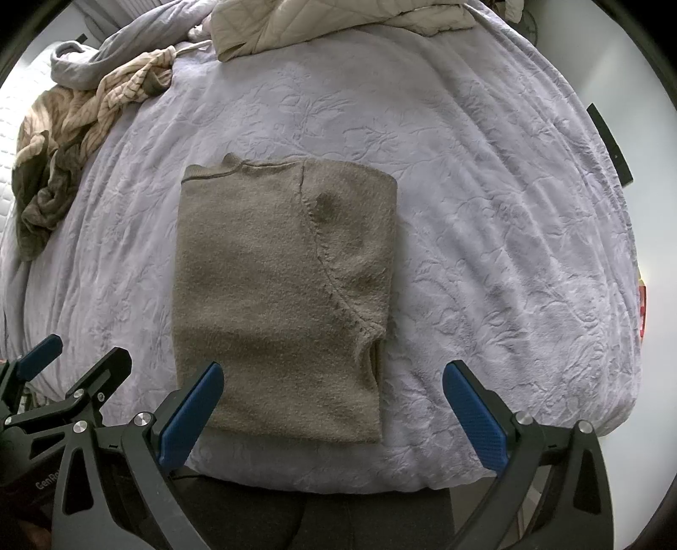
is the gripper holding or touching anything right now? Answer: it doesn't look like it's gripping anything
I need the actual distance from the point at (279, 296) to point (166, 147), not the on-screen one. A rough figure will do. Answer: Approx. 320 mm
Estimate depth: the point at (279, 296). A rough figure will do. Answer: Approx. 237 mm
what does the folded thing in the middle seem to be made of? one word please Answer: wool
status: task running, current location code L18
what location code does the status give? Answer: it's L18
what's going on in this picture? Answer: a folded brown knit garment is lying on a bed with a pale, rumpled cover, with black and blue gripper fingers reaching in from the bottom and more fabric bunched up at the top.
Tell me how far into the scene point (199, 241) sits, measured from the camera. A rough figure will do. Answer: Approx. 246 mm
